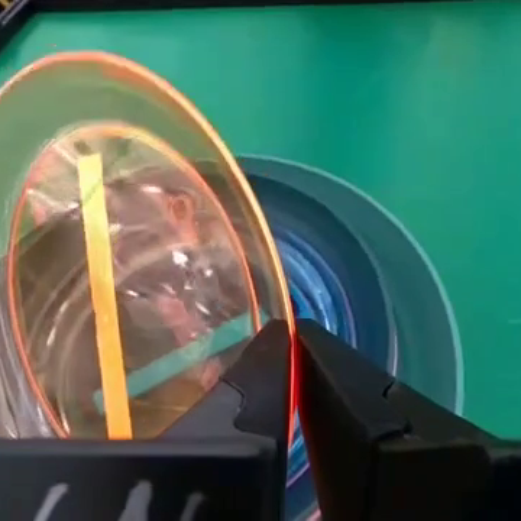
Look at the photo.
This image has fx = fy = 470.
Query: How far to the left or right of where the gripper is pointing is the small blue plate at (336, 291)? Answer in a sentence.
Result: Laterally, the small blue plate at (336, 291) lies away from the gripper tips by 3.1 centimetres to the right.
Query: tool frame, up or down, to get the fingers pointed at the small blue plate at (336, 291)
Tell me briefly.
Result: It's down.
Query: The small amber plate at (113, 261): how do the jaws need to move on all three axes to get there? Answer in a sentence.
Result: The TCP reaches the small amber plate at (113, 261) after a tool-frame translation of 4.8 centimetres to the left, 1.1 centimetres up and 2.8 centimetres forward.
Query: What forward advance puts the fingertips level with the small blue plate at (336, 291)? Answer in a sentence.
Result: In the gripper's forward direction, the gap from the tips to the small blue plate at (336, 291) measures 10.3 centimetres.
